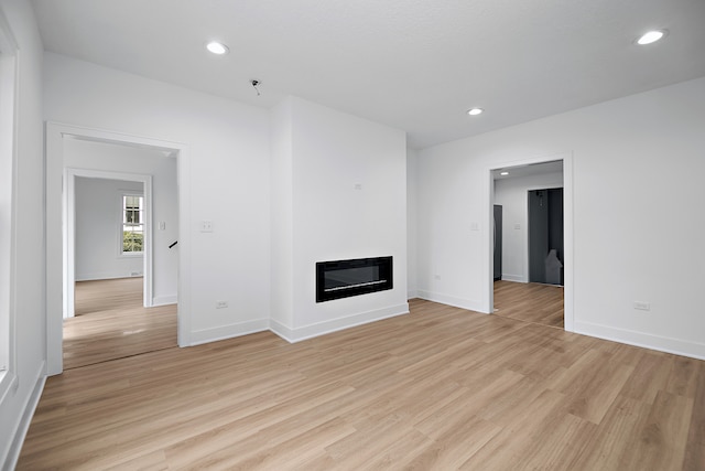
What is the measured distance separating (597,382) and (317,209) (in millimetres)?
2997

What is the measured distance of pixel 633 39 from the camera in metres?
2.32

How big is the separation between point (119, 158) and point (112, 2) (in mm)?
3885

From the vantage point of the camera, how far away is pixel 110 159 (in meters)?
5.10

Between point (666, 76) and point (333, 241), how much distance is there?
11.9ft

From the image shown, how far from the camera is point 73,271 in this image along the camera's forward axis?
4.31 m

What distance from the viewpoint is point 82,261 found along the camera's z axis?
25.5 ft

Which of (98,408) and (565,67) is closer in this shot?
(98,408)

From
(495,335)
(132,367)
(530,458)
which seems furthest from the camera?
(495,335)

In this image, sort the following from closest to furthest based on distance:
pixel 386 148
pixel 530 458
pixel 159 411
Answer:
pixel 530 458 → pixel 159 411 → pixel 386 148

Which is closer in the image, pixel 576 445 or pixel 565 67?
pixel 576 445

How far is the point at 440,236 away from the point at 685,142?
9.77 feet

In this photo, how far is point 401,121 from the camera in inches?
164

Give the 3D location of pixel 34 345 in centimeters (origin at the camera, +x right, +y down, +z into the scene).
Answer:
(-225, 78, 219)

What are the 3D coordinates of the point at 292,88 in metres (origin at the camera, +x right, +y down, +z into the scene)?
(-0.62, -1.52, 3.20)

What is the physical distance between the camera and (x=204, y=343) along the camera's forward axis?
3.29 meters

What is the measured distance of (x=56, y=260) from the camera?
262 cm

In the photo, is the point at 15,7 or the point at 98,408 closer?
the point at 15,7

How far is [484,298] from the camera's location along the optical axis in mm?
4539

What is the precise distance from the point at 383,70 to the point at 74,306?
214 inches

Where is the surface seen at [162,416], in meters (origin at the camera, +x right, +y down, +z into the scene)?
(-1.24, 1.18, 2.01)

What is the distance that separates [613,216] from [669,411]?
2.09 meters

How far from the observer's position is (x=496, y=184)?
7676mm
